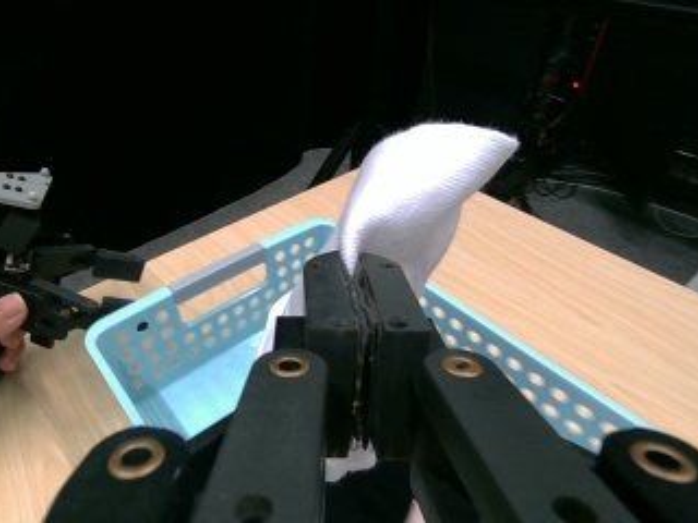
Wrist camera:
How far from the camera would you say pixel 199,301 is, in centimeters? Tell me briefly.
I'd say 43.6 centimeters.
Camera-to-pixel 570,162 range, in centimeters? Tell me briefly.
It's roughly 198.1 centimeters from the lens.
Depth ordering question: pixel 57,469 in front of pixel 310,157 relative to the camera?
yes
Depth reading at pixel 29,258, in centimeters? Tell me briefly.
That's 32.9 centimeters.
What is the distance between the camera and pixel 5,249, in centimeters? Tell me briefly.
Roughly 29.8 centimeters from the viewpoint.
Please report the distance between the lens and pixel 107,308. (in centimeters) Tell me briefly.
Maybe 32.1 centimeters.
